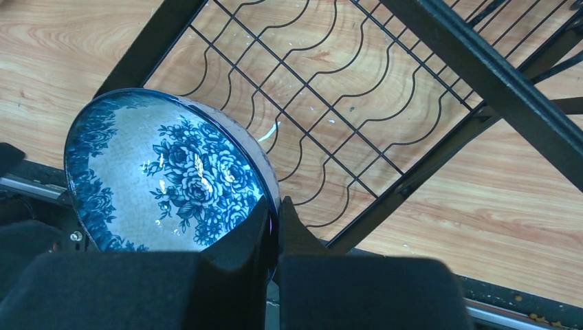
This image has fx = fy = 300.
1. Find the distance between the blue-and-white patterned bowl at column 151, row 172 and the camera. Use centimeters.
18.0 centimeters
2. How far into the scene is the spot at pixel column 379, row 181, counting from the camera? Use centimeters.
32.4 centimeters
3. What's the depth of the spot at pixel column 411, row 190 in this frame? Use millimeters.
268 millimeters
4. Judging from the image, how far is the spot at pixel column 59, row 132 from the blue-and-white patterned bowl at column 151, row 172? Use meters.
0.308 meters
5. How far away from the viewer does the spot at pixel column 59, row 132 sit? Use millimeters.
389 millimeters
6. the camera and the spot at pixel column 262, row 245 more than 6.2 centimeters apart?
Yes
